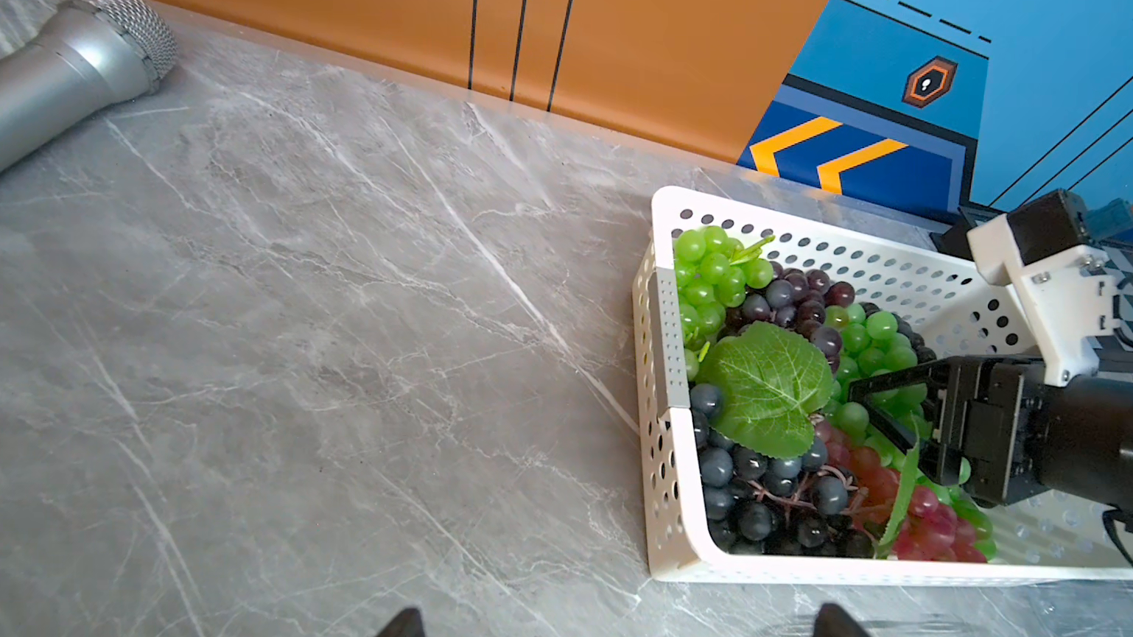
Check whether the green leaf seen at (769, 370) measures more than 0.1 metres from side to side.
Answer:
no
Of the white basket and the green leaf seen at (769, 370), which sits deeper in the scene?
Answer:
white basket
